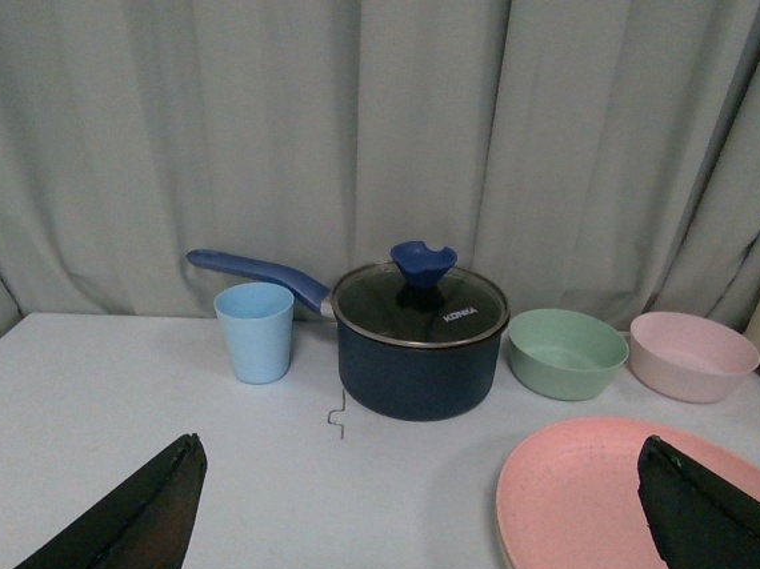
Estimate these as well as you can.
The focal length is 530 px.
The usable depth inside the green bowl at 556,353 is 41 millimeters.
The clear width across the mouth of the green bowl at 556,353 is 114 millimeters.
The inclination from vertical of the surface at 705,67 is 2 degrees.
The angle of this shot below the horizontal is 25 degrees.
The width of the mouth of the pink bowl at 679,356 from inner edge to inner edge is 116 millimeters.
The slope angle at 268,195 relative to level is 84 degrees.
